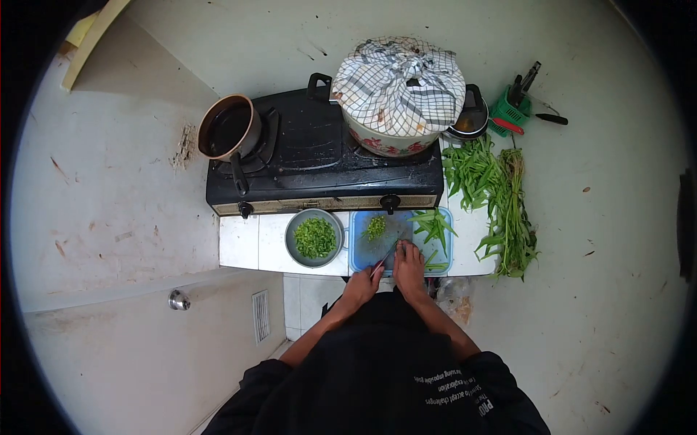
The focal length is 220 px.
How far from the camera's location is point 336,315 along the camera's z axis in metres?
0.49

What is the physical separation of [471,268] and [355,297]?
14.89 inches

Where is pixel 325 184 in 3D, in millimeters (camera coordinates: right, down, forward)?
(-72, -104, 555)

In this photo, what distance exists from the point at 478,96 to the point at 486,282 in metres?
0.78

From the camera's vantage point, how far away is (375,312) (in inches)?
19.53

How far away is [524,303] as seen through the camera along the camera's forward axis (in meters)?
0.55

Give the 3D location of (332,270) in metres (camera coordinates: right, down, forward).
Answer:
(-0.064, 0.135, 0.666)

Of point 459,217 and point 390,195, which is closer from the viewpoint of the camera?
point 390,195

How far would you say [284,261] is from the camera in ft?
2.20

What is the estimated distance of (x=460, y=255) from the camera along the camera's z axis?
2.052 feet

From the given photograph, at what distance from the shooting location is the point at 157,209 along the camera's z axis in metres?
0.41

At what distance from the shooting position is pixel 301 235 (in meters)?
0.63

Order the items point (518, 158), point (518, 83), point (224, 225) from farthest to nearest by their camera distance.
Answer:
1. point (224, 225)
2. point (518, 158)
3. point (518, 83)

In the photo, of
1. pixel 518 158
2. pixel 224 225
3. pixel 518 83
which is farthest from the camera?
pixel 224 225

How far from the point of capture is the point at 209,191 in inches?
23.16

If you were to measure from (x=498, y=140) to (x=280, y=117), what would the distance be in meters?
0.74

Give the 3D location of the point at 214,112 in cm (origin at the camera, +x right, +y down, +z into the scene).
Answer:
(-40.2, -32.8, 48.8)

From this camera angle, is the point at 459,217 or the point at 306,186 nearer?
the point at 306,186

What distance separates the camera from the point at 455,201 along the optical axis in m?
0.64

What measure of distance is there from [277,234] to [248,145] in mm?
295

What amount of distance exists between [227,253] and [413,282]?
62.0cm

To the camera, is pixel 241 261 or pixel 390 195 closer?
pixel 390 195

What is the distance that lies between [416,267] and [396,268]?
0.06m
